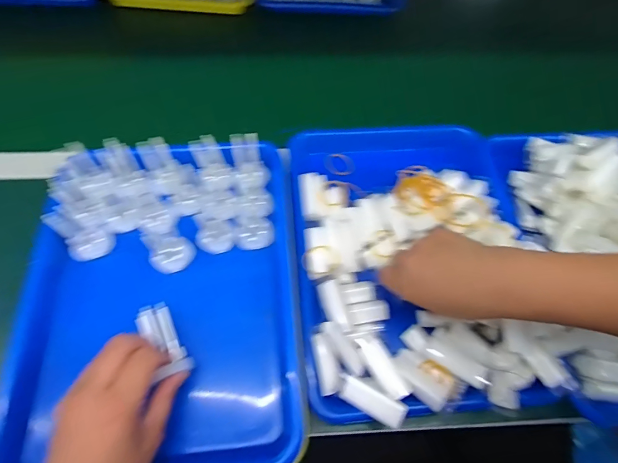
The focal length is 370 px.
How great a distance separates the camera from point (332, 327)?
351 mm

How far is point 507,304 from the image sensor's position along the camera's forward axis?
28.3 centimetres

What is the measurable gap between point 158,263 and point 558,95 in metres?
1.538

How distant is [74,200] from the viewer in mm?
377

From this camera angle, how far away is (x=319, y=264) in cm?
39.4

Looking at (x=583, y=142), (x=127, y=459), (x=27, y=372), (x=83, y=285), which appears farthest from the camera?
(x=583, y=142)

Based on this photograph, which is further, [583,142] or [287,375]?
[583,142]

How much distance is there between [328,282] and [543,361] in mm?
206

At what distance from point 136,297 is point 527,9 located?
1586 mm

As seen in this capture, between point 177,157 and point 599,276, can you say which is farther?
point 177,157

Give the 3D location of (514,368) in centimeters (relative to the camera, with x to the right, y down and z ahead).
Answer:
(18.4, 12.2, 33.4)

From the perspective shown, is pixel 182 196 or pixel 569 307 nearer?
pixel 569 307

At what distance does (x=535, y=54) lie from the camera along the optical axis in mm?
1393

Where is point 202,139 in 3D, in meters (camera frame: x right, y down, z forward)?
(-0.112, -0.096, 0.390)

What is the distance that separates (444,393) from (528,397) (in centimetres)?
7.6

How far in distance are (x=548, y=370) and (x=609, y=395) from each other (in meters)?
0.067

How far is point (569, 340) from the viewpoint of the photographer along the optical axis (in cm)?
34.6

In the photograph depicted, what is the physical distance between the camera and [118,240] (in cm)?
39.6

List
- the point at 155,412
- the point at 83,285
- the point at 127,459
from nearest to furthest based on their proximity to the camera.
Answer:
the point at 127,459
the point at 155,412
the point at 83,285

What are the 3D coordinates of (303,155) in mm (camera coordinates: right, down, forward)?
(-7, -95, 466)

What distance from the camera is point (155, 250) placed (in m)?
0.373

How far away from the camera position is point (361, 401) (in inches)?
13.00

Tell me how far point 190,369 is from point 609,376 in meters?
0.379
